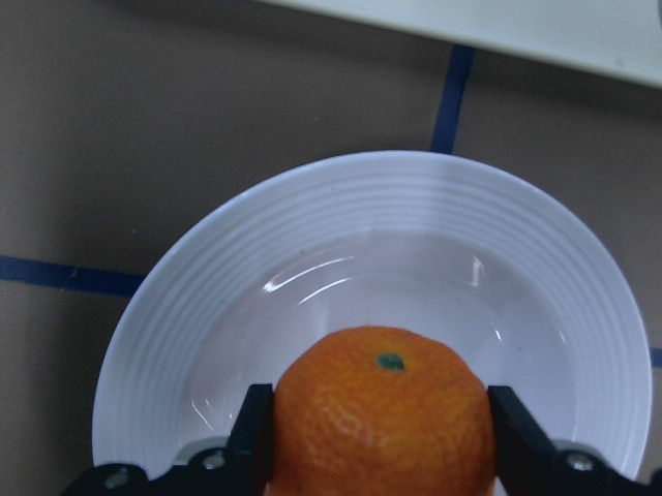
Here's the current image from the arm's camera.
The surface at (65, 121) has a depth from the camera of 18.4 cm.
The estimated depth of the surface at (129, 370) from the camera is 17.2 cm.
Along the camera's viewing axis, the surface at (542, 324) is 20.1 cm out.
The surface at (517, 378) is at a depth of 21.6 cm.
